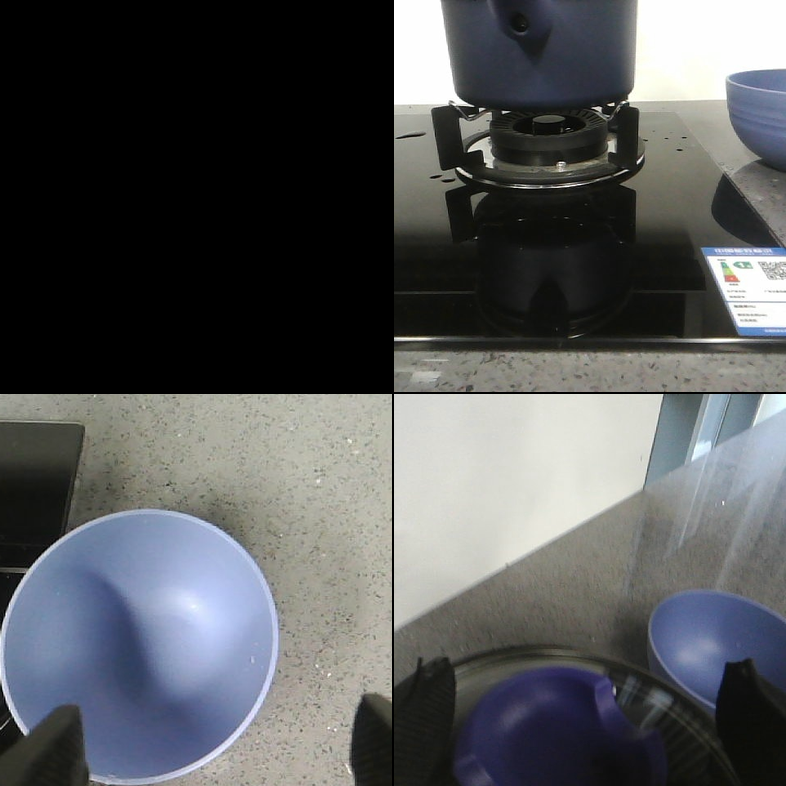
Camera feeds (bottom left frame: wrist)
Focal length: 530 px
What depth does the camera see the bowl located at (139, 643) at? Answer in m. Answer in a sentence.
Along the camera's viewing axis, the bowl located at (139, 643) is 0.347 m out.

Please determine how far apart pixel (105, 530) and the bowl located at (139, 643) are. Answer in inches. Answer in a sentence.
The vector from pixel (105, 530) to the bowl located at (139, 643) has a length of 3.1 in.

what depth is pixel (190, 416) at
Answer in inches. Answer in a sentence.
In camera coordinates, pixel (190, 416) has a depth of 16.3 in.

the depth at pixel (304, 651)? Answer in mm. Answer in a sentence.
Looking through the camera, pixel (304, 651) is about 337 mm away.

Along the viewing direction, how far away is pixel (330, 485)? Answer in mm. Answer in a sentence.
Relative to the camera, pixel (330, 485) sits at a depth of 378 mm.

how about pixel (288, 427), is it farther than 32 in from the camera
no

